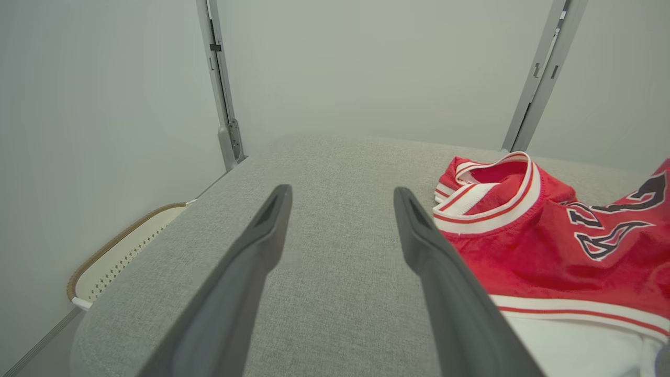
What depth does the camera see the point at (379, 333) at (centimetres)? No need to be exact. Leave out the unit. 20
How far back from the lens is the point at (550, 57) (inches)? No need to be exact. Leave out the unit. 26
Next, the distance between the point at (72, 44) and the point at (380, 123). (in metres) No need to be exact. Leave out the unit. 0.76
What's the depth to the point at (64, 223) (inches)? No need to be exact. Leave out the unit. 17
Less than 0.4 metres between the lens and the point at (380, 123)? nope
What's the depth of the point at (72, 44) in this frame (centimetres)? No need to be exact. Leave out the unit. 41
